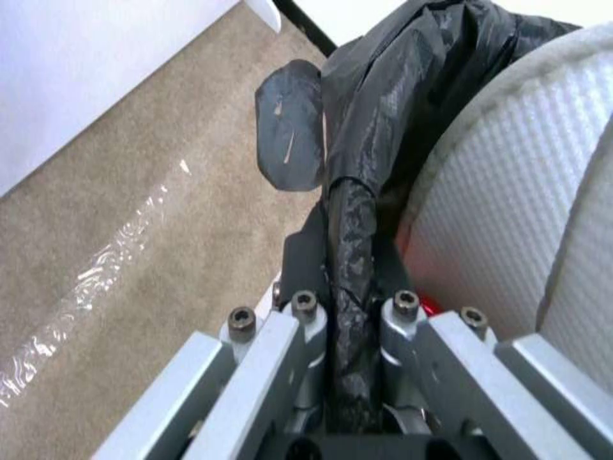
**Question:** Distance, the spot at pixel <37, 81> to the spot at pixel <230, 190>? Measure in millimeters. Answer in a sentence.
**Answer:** The distance of the spot at pixel <37, 81> from the spot at pixel <230, 190> is about 353 millimeters.

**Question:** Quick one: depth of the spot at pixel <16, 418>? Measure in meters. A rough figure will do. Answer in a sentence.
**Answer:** The estimated depth of the spot at pixel <16, 418> from the camera is 0.41 meters.

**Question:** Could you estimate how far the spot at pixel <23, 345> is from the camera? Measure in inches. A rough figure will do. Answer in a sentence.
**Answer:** In this image, the depth of the spot at pixel <23, 345> is roughly 17 inches.

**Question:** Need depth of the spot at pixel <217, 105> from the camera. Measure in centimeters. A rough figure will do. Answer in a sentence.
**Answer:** From the lens, the spot at pixel <217, 105> is about 79 centimeters away.

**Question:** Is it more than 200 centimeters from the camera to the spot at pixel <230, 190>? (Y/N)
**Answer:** N

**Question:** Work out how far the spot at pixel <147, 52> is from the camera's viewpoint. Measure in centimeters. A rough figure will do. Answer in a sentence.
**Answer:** Looking through the camera, the spot at pixel <147, 52> is about 66 centimeters away.

